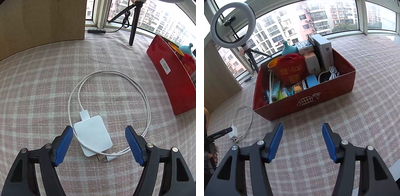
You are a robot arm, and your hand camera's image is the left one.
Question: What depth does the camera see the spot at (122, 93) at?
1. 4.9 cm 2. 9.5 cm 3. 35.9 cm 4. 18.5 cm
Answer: 4. 18.5 cm

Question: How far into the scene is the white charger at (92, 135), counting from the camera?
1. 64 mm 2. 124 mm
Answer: 2. 124 mm

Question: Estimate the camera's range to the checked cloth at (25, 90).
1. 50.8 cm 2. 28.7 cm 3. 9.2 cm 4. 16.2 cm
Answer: 4. 16.2 cm

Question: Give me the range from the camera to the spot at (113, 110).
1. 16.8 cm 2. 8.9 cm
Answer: 1. 16.8 cm

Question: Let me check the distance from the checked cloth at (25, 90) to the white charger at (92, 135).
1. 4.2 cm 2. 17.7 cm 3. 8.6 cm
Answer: 2. 17.7 cm

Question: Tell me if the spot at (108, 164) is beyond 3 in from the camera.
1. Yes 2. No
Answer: 1. Yes

